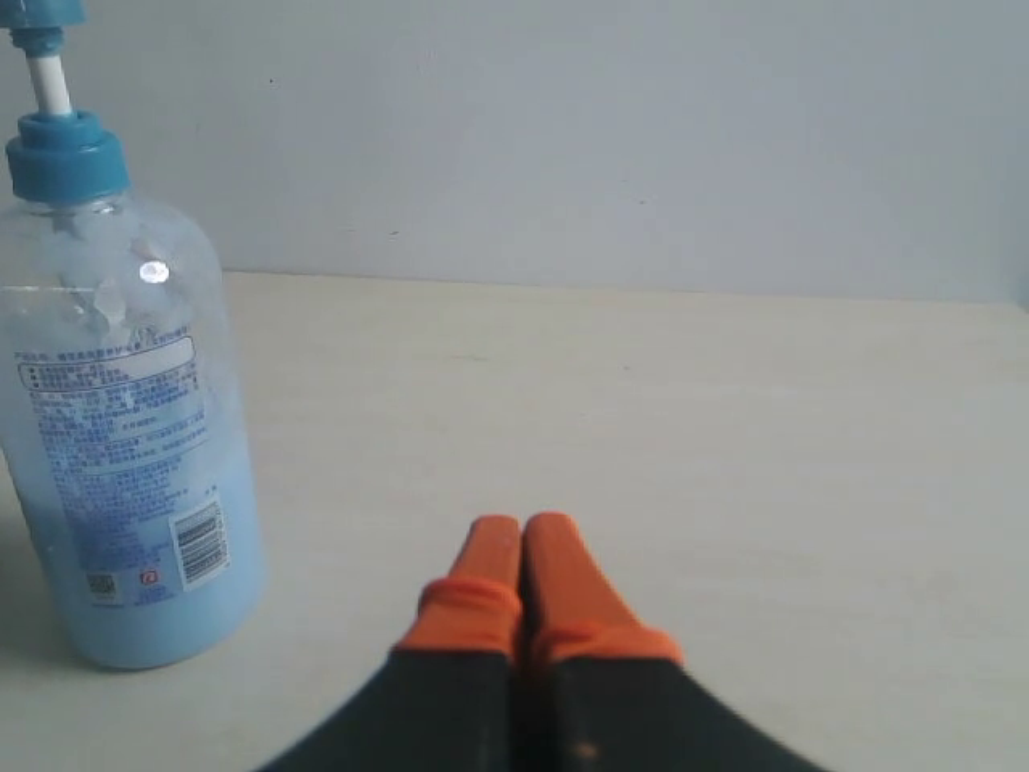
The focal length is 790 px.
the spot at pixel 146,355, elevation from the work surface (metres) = 0.149
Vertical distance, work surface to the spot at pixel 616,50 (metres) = 0.200
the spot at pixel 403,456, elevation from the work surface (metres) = 0.000
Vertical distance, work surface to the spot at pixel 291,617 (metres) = 0.000
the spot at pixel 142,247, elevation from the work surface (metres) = 0.182
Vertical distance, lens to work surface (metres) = 0.290
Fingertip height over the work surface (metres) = 0.202
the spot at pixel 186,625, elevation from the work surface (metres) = 0.021
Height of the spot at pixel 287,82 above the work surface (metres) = 0.165
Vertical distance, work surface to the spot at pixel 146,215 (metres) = 0.189
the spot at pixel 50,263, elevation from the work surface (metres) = 0.181
